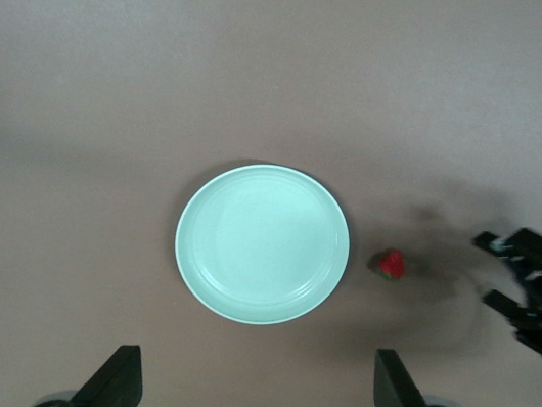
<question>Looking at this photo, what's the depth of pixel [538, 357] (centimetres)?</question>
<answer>roughly 54.3 cm</answer>
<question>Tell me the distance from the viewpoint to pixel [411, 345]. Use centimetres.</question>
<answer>roughly 53.0 cm</answer>
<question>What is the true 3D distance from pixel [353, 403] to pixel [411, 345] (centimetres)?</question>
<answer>roughly 12.3 cm</answer>
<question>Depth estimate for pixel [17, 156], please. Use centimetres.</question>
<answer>roughly 44.3 cm</answer>
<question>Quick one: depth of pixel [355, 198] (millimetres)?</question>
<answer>roughly 468 mm</answer>
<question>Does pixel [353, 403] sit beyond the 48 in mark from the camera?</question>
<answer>no</answer>
